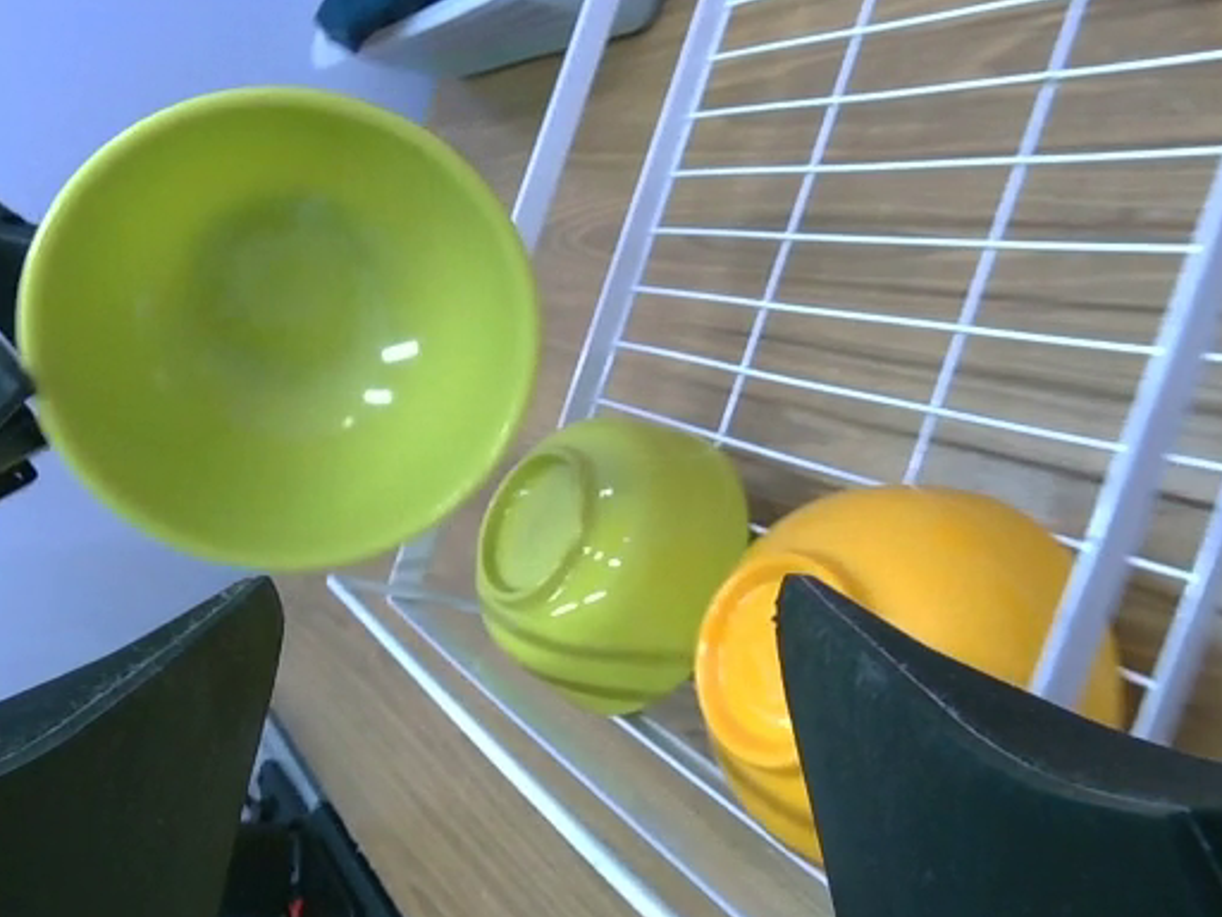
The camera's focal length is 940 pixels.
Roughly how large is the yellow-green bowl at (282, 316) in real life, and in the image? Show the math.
True size ≈ 10.5 cm
Edge pixels: (50, 213), (507, 441)
Size in the image = √((507 − 50)² + (441 − 213)²) = 511 px
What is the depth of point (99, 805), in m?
0.091
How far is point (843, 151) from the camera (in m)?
0.396
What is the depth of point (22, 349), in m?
0.190
